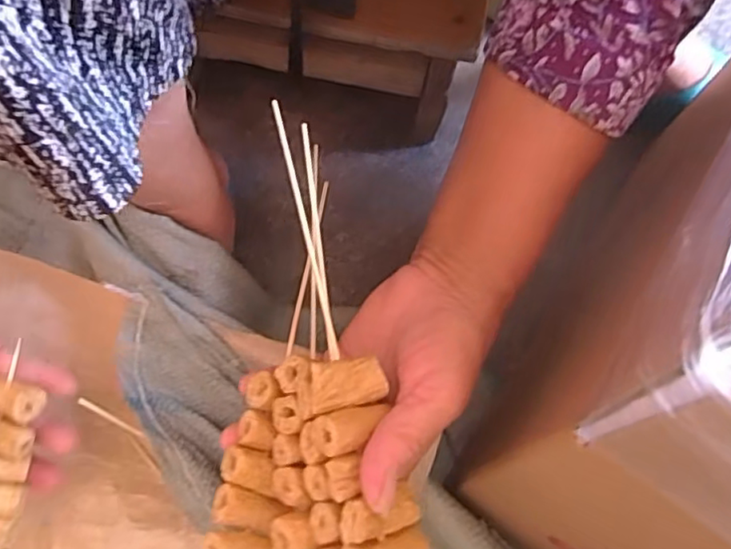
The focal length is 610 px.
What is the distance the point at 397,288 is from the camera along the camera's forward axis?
31.3 centimetres

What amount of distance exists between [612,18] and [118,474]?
1.263 ft

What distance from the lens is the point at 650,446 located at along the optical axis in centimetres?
18.4

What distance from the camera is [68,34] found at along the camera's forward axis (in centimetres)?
19.5

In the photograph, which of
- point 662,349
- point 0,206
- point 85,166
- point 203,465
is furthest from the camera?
point 0,206

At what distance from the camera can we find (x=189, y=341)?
0.38 meters

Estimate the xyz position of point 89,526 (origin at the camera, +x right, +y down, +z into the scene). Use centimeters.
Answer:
(-18.3, 16.6, 37.9)

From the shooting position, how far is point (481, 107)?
311 millimetres

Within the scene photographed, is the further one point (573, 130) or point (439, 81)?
point (439, 81)

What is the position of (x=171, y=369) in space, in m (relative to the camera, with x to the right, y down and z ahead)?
(-0.129, 0.063, 0.390)

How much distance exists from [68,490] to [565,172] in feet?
1.18

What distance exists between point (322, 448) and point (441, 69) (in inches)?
13.21

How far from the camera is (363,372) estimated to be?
276 millimetres

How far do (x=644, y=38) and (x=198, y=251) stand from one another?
0.911 feet

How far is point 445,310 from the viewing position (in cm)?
29.1

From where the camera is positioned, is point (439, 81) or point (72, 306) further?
point (439, 81)

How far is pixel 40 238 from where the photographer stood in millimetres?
478

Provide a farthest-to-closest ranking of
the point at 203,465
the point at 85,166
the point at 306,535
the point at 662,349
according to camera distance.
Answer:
1. the point at 203,465
2. the point at 306,535
3. the point at 85,166
4. the point at 662,349

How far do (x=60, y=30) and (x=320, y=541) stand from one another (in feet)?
0.75

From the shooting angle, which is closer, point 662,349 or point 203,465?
point 662,349

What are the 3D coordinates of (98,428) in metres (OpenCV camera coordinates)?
(-0.184, 0.106, 0.400)

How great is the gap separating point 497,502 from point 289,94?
378 millimetres

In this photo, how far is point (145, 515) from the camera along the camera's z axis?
386 millimetres
